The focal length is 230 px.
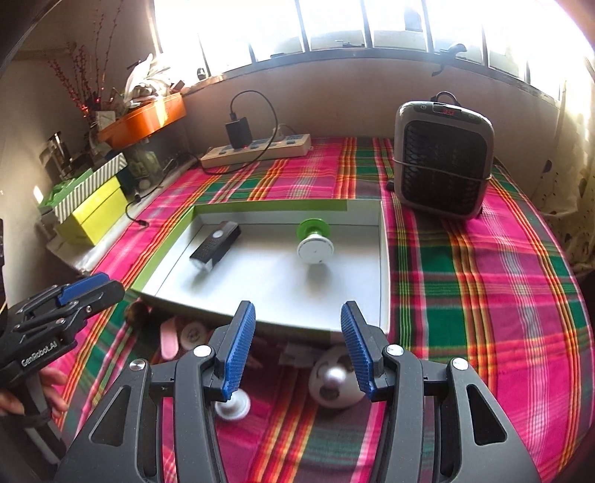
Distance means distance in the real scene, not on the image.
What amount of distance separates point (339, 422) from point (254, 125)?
0.599 meters

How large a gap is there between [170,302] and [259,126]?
1.621ft

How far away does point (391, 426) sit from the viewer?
1.68 inches

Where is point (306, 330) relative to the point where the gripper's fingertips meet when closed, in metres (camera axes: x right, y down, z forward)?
(0.006, 0.015, 0.010)

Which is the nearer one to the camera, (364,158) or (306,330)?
(306,330)

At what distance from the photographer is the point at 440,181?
0.202m

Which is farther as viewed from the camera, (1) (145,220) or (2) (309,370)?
(1) (145,220)

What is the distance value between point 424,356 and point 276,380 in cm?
11.2

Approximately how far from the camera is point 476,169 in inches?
6.63

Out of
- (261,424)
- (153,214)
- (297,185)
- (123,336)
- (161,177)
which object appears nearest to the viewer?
(261,424)

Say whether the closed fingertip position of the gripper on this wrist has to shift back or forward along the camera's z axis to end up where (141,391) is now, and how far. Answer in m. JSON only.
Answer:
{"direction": "back", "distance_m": 0.079}

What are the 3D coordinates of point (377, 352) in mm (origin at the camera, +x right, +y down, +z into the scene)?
(30, 38, 73)

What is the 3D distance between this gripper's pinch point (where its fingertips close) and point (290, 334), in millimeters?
29

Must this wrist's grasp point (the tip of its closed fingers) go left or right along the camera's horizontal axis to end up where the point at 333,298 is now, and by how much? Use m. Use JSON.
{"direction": "right", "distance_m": 0.031}

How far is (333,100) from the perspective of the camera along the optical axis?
429mm

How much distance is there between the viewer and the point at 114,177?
1.272ft

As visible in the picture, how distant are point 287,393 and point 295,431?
0.030 meters

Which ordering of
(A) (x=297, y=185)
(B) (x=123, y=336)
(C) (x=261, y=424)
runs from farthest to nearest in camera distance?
(A) (x=297, y=185)
(B) (x=123, y=336)
(C) (x=261, y=424)

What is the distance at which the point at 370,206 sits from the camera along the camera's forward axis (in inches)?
8.91

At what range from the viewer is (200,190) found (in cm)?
39.9

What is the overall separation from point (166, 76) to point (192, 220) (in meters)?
0.450

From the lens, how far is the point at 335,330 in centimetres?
13.2

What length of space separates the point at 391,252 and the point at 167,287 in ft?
0.805

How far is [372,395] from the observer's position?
0.062 metres

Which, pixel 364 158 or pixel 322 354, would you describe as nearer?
pixel 322 354

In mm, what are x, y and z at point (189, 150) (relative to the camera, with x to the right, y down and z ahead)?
(-317, -292, 585)

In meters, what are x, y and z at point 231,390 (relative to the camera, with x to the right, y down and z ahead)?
(-0.023, 0.050, 0.068)
